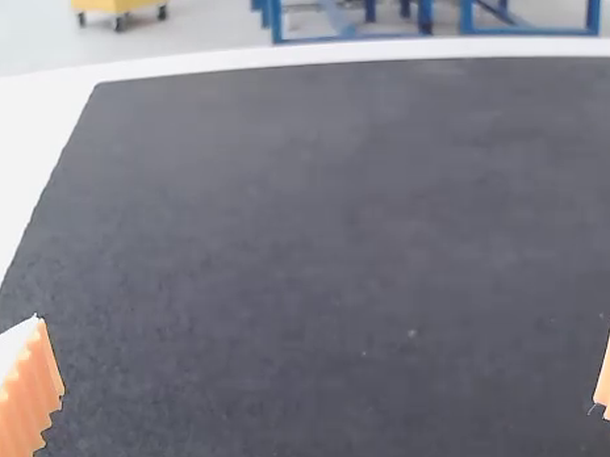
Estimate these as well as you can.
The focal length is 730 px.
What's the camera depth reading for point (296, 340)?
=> Its depth is about 0.445 m.
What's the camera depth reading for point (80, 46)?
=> Its depth is about 4.206 m.
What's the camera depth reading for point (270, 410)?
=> Its depth is about 0.389 m.
